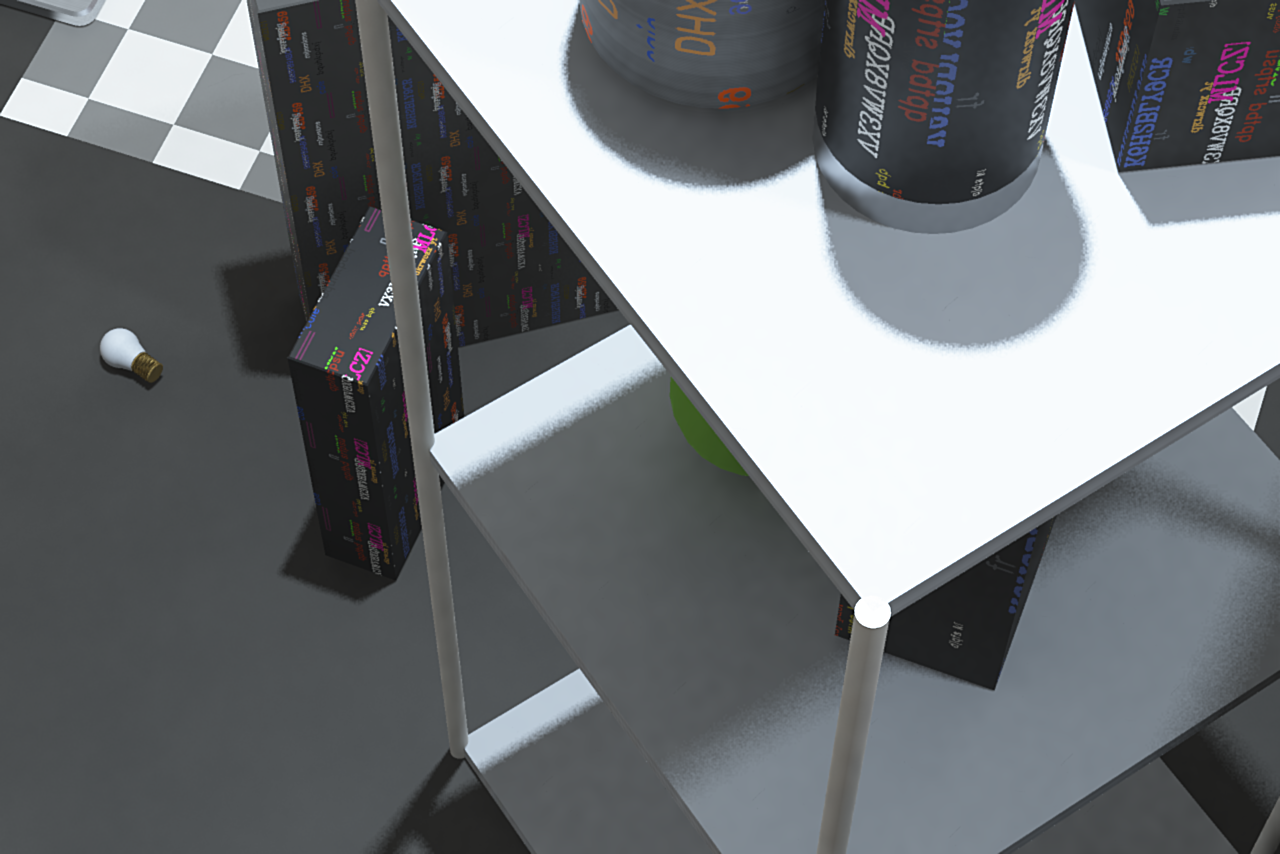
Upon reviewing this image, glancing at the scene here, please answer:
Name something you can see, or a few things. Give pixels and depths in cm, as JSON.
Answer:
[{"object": "box", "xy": [370, 396], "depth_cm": 126.2}]

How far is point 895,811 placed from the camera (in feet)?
3.40

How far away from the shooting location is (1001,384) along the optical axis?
31.18 inches

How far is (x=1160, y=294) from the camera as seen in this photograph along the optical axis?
0.81m

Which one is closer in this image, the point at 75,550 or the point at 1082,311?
the point at 1082,311

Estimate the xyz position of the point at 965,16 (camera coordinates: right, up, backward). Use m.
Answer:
(0.084, 0.105, -0.731)

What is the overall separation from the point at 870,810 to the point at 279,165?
489 mm

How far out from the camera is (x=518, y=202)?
138.6 centimetres

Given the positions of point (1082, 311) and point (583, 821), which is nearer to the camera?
point (1082, 311)

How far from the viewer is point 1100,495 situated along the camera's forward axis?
3.615 feet

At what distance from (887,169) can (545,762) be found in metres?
0.61

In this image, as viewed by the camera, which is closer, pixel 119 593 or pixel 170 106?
pixel 119 593

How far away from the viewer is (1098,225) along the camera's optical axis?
2.687 ft

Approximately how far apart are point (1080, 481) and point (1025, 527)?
20 mm

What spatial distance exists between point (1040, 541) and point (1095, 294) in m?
0.22

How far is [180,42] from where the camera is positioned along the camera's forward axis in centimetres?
158.3

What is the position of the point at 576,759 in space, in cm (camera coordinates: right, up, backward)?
(-3.0, -15.8, -135.5)

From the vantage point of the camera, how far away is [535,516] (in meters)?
1.10
